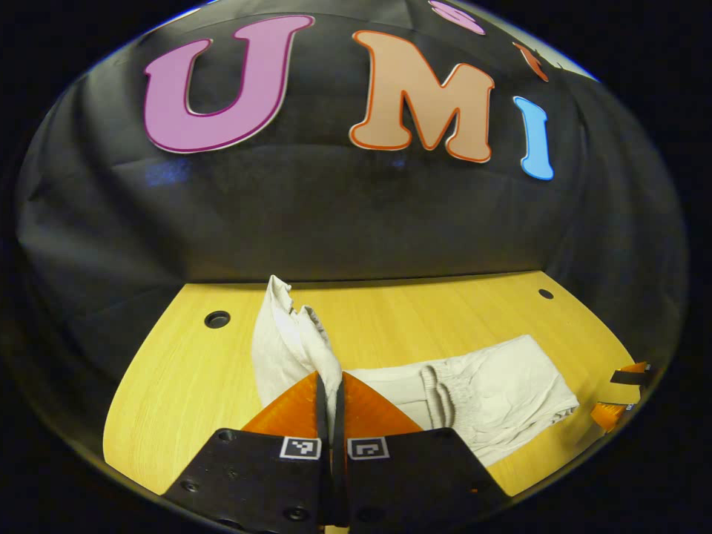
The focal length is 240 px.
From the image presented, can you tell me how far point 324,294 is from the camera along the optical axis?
55.8cm

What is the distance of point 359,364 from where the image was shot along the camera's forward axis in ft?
1.217

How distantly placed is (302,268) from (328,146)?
289 mm

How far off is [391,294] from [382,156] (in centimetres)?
35.6

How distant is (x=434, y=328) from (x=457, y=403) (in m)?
0.207

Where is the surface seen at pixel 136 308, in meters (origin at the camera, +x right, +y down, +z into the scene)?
(-0.535, 0.114, 0.388)

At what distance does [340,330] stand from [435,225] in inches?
12.68

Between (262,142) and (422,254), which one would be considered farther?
(422,254)

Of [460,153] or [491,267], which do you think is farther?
[491,267]

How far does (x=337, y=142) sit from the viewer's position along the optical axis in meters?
0.340

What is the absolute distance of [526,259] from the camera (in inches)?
26.16

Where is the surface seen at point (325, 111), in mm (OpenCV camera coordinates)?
(-41, -281, 299)

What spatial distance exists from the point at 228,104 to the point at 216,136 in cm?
6.5

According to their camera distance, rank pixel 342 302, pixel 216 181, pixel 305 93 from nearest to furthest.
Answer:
pixel 305 93 < pixel 216 181 < pixel 342 302

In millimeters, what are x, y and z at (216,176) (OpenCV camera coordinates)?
(-235, -178, 328)

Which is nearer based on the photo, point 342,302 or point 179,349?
point 179,349

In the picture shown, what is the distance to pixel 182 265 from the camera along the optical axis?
0.424m

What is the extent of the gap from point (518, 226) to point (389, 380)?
0.575 m

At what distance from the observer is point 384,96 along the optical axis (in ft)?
0.972

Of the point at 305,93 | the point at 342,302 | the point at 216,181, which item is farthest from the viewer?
the point at 342,302

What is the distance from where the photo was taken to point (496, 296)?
568 millimetres

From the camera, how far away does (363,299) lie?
0.549 m

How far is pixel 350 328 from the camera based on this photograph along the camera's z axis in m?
0.457
